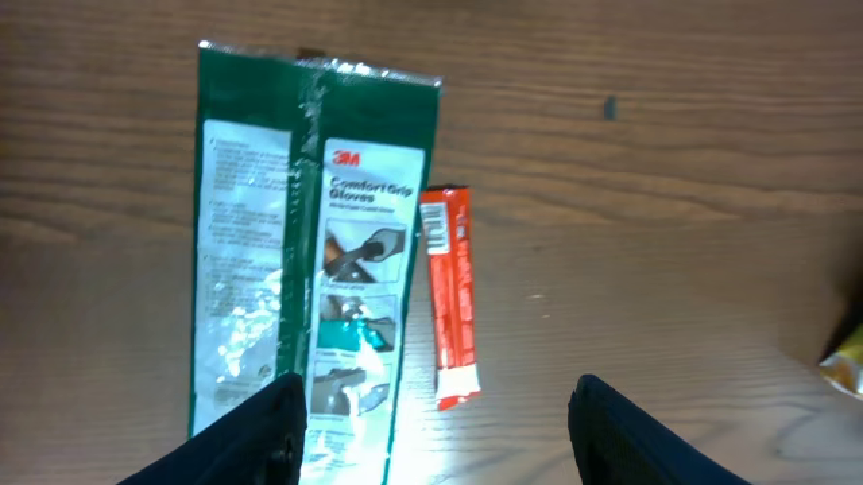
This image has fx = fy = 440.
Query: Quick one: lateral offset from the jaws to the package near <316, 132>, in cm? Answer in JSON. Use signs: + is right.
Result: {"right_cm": -7.0}
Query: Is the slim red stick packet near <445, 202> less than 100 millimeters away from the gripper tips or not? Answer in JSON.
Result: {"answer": false}
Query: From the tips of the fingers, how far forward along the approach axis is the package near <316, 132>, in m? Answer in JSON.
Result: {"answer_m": 0.191}
